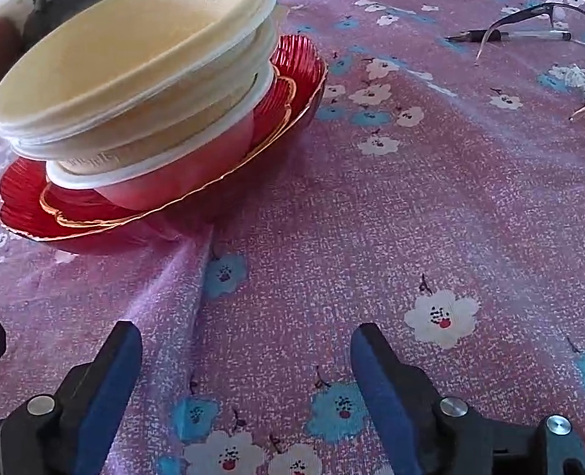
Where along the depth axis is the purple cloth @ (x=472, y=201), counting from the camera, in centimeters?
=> 16.6 cm
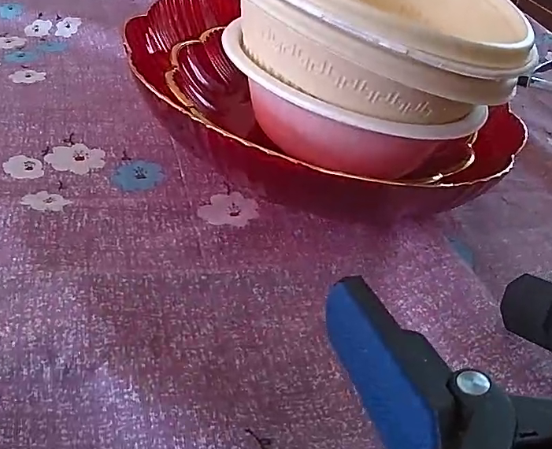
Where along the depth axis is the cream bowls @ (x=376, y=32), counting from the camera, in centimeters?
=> 13.9 cm
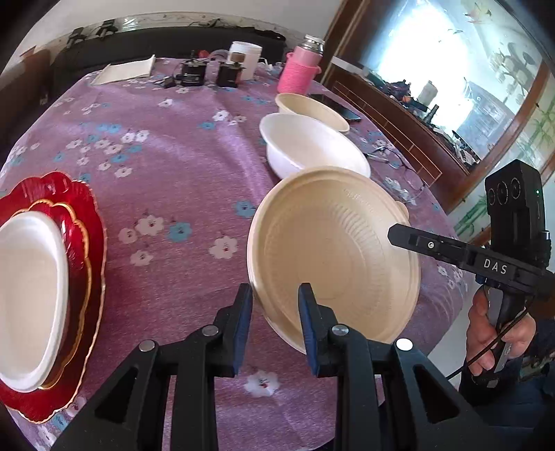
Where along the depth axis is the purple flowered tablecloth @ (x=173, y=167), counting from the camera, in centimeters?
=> 21.7 cm
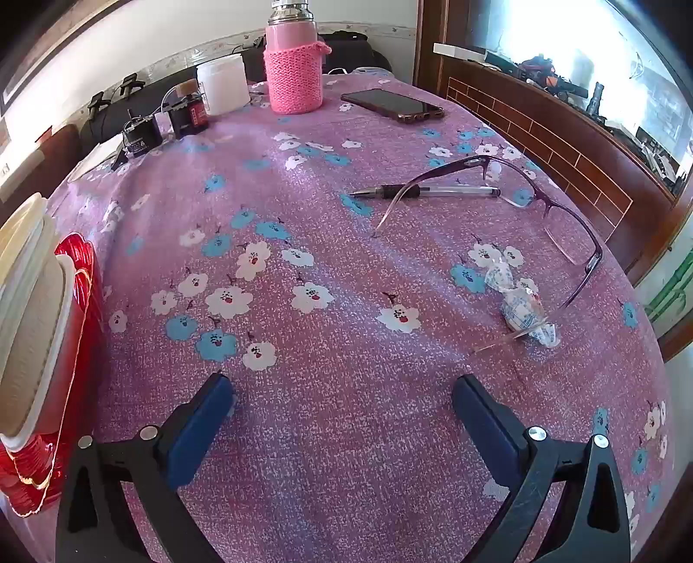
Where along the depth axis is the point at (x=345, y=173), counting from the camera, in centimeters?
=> 20.4 cm
